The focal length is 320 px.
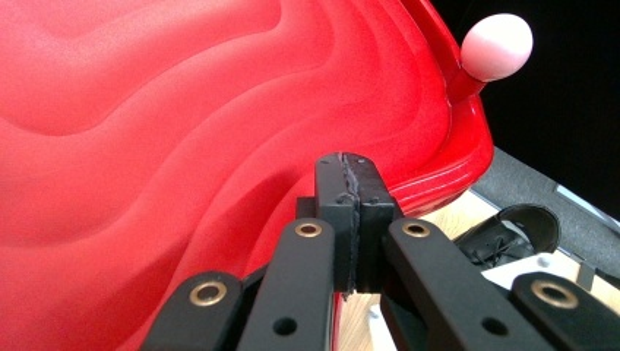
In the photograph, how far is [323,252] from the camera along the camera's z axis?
6.5 centimetres

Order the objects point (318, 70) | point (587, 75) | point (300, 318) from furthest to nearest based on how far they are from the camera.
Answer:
point (587, 75) → point (318, 70) → point (300, 318)

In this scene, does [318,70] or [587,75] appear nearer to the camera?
[318,70]

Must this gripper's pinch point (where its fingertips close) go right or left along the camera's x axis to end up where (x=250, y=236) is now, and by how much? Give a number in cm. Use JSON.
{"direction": "left", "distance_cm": 2.9}

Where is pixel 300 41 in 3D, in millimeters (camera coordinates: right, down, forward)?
(-4, -54, 127)

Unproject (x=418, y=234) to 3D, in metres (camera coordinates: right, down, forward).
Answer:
(0.025, 0.013, 0.072)

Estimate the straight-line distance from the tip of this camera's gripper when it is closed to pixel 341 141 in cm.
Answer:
2.4

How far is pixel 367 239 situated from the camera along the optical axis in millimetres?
82

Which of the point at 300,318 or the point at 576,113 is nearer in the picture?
the point at 300,318

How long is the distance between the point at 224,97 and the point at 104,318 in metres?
0.07

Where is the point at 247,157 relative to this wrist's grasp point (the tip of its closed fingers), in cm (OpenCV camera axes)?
(-3.0, -0.8, -0.6)

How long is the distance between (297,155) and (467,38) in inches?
4.26

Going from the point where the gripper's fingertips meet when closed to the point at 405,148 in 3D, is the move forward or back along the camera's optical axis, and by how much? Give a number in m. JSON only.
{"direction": "forward", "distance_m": 0.037}

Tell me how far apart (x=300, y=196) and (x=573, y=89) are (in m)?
1.29

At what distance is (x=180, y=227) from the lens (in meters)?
0.09

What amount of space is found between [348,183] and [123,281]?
0.06 meters

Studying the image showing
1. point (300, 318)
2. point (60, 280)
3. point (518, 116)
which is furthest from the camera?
point (518, 116)

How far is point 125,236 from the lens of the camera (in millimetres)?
82

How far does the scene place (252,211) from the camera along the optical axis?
102 mm

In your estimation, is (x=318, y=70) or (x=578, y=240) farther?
(x=578, y=240)

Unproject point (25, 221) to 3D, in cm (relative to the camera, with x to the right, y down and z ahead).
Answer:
(-6.5, 1.0, 7.2)

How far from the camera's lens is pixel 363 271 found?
84mm

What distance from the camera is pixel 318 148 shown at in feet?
0.40

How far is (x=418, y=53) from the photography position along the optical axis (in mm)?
171

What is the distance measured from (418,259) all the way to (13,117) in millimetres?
97

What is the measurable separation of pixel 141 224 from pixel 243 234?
0.03 metres

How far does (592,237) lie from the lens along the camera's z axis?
1.29 meters
